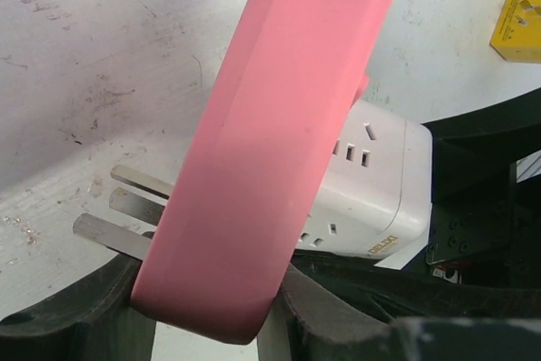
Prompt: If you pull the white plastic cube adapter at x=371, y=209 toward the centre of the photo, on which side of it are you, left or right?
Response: left

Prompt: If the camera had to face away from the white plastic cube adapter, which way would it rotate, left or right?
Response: left

